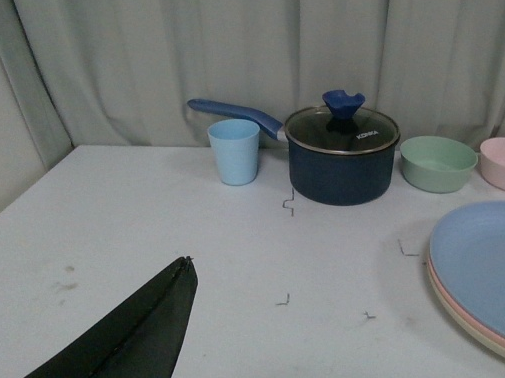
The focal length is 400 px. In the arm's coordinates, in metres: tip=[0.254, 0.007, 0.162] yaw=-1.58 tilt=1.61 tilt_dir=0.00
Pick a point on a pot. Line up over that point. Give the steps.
Pot: pixel (342, 158)
Where the gripper would land: below the image
Gap right in the image ≈ 0.034 m
Gap up in the image ≈ 0.392 m
Image right, in the arm's axes = (cos(yaw), sin(yaw)) = (cos(-1.58), sin(-1.58)) = (-0.009, -1.000)
Image up, in the arm's axes = (-sin(yaw), cos(yaw)) = (1.000, -0.009)
Move = gap right × image right + gap up × image up = 0.034 × (-0.009, -1.000) + 0.392 × (1.000, -0.009) = (0.392, -0.038) m
Target = tip + move = (0.254, 0.007) + (0.392, -0.038) = (0.646, -0.031) m
Length of the move = √(0.392² + (-0.038)²) = 0.394 m
Lined up before moving (within 0.02 m)? 0.394 ≥ 0.02, so no
